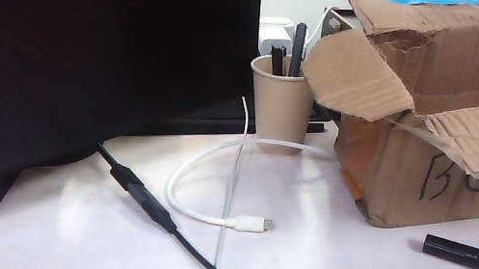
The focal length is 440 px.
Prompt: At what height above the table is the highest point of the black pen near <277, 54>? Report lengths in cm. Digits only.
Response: 10.8

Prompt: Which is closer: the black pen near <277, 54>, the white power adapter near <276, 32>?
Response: black pen

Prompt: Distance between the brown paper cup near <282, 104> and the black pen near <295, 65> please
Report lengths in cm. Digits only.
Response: 4.6

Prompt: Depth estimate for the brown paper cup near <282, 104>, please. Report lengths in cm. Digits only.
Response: 44.3

